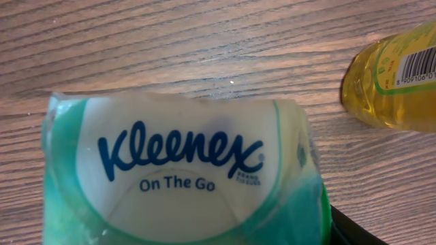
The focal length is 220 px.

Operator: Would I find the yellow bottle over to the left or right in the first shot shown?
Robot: right
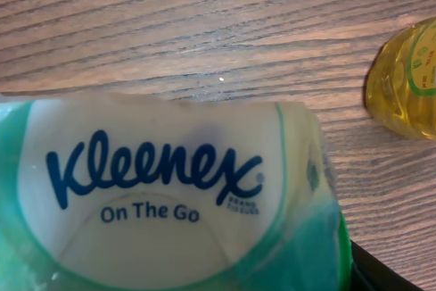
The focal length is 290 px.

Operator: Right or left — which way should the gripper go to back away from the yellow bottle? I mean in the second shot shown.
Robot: left
